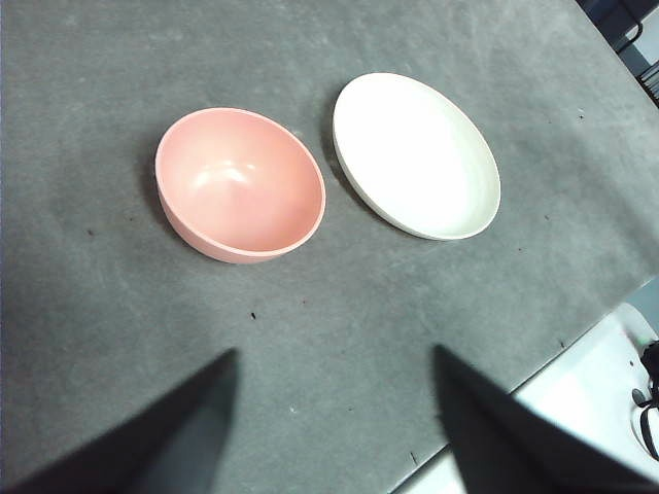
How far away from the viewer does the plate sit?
around 50.6 centimetres
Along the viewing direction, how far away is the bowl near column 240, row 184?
around 37.9 centimetres
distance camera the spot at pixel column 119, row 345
around 29.5 centimetres
